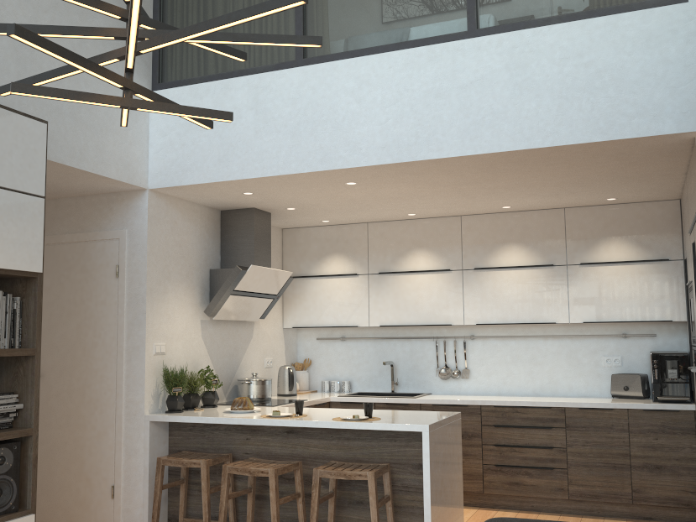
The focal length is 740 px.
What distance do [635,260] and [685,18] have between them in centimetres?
236

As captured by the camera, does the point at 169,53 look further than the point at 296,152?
Yes

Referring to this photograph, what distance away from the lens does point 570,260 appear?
6.09m

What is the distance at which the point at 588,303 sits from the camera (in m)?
6.01

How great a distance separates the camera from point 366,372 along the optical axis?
698 cm

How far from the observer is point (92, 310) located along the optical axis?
17.2 feet

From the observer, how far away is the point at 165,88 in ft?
17.1

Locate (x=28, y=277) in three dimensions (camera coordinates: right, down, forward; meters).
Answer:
(-1.61, 0.08, 3.74)

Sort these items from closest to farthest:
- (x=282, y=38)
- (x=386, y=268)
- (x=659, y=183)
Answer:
(x=282, y=38)
(x=659, y=183)
(x=386, y=268)

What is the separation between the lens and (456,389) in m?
6.65

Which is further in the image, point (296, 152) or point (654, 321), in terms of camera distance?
point (654, 321)

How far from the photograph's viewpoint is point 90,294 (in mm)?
5266

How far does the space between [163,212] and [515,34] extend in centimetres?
268

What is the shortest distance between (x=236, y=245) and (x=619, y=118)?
3.11m

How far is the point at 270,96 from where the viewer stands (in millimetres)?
4872

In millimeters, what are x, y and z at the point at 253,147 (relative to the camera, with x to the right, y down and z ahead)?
(-618, -748, 4882)

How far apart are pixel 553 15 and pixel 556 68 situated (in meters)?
0.33

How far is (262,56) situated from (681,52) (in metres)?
2.56

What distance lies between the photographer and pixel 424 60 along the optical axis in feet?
14.8

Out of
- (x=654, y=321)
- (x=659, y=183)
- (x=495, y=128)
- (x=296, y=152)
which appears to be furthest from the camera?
(x=654, y=321)

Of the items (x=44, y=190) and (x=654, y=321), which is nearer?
(x=44, y=190)

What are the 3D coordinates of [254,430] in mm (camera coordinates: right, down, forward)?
(-619, 1129, 4933)

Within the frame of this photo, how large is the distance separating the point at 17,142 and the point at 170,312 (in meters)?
1.99
